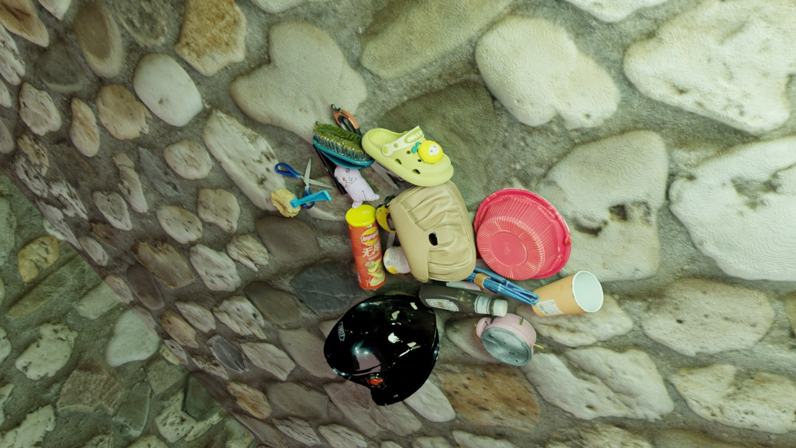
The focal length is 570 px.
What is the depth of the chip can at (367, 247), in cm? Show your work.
Opposite edges: (358, 206), (374, 289)
Actual size across the view: about 19.9 cm
Size in the image = sqrt((374 - 358)^2 + (289 - 206)^2) = 85 px
Depth = focal length * actual size / size in the image = 570 * 19.9 / 85 = 133.4 cm
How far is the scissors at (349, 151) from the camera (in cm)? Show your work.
Opposite edges: (331, 104), (396, 189)
Actual size across the view: about 22.1 cm
Size in the image = sqrt((396 - 331)^2 + (189 - 104)^2) = 107 px
Depth = focal length * actual size / size in the image = 570 * 22.1 / 107 = 117.7 cm
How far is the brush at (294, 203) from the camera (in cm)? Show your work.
Opposite edges: (278, 210), (325, 190)
Actual size across the view: about 12.0 cm
Size in the image = sqrt((325 - 278)^2 + (210 - 190)^2) = 51 px
Depth = focal length * actual size / size in the image = 570 * 12.0 / 51 = 134.1 cm
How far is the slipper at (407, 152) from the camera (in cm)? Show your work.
Opposite edges: (373, 129), (447, 181)
Actual size across the view: about 16.9 cm
Size in the image = sqrt((447 - 373)^2 + (181 - 129)^2) = 90 px
Depth = focal length * actual size / size in the image = 570 * 16.9 / 90 = 107.0 cm
